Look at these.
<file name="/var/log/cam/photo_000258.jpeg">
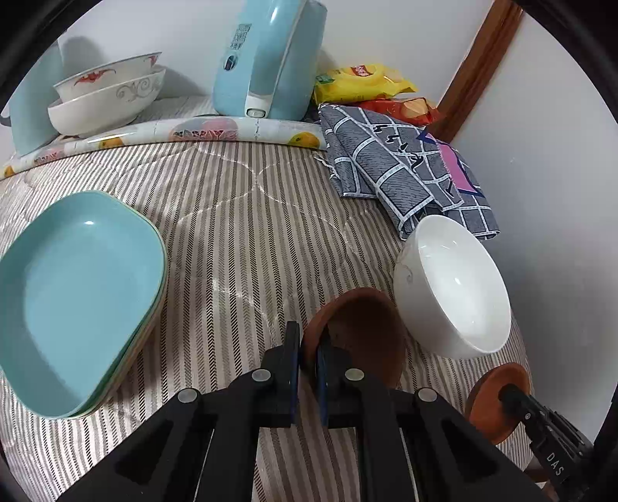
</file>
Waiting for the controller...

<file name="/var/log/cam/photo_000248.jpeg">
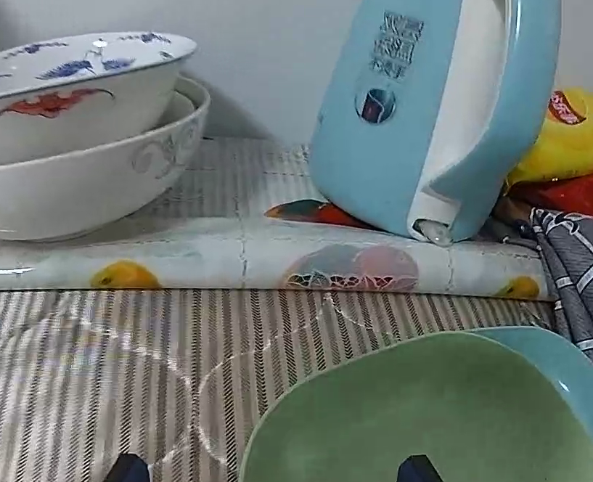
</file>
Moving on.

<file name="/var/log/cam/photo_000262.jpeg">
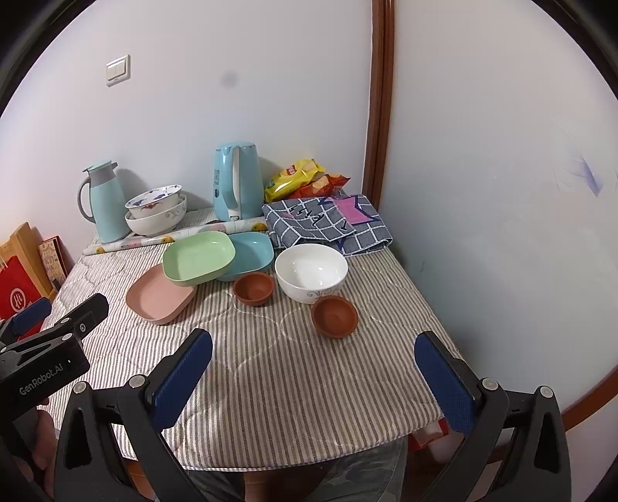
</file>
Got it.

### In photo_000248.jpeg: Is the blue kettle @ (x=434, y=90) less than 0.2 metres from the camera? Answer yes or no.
no

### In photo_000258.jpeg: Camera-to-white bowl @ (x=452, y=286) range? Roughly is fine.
0.19 metres

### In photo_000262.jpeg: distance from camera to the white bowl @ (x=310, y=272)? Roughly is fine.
0.44 metres

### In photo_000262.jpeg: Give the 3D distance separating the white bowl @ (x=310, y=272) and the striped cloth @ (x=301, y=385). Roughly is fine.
0.21 metres

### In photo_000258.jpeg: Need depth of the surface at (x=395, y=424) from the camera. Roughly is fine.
0.05 metres

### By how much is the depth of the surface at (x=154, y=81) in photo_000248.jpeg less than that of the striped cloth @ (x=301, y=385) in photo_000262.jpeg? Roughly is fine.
0.07 metres

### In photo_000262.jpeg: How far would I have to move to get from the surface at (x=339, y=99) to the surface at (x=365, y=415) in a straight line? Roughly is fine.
0.79 metres

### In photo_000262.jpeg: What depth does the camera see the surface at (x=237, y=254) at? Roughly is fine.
0.50 metres

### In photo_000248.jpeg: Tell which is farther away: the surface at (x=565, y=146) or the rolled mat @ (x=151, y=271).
the surface at (x=565, y=146)

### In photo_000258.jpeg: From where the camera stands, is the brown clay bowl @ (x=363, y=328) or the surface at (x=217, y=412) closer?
the surface at (x=217, y=412)

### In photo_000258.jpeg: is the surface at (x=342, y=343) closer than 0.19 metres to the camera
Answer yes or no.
yes

